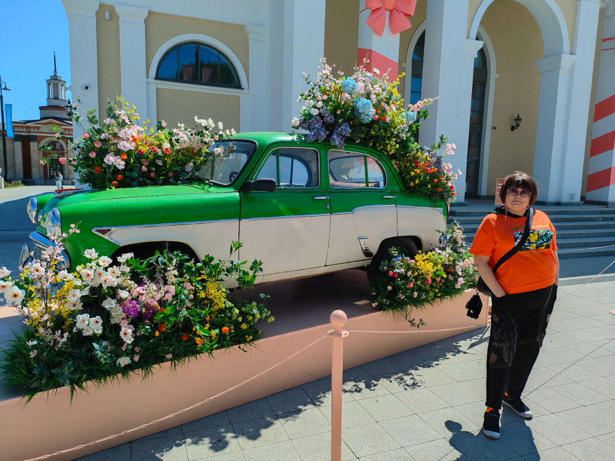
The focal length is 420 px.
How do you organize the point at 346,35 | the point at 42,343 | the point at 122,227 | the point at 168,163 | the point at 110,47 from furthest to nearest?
the point at 346,35
the point at 110,47
the point at 168,163
the point at 122,227
the point at 42,343

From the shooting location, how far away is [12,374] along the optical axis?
2.67 m

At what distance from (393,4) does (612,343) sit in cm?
819

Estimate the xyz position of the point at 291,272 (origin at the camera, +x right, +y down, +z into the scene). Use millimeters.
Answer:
(-154, 417, 4117)

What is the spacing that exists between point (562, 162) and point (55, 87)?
7798 cm

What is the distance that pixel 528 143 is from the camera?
15562 millimetres

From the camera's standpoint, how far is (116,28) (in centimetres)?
963

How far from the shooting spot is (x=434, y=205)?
5.17 meters

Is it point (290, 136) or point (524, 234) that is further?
point (290, 136)

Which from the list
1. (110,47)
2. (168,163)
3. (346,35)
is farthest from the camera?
(346,35)

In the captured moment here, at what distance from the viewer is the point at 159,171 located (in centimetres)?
421

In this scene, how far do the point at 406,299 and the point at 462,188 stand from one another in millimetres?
8035

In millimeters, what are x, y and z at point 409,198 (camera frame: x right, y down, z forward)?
(1217, -383, 4996)

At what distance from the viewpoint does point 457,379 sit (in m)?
3.91

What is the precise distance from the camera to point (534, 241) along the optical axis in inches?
118

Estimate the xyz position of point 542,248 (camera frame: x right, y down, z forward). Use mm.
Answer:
(1715, 133, 3041)

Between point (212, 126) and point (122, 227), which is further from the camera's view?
point (212, 126)

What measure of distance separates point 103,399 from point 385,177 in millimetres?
3572

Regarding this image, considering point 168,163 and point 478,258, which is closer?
point 478,258

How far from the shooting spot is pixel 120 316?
9.29ft

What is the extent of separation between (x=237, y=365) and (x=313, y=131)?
2450 mm

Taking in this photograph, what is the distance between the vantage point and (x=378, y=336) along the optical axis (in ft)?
14.0

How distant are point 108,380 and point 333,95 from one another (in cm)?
355
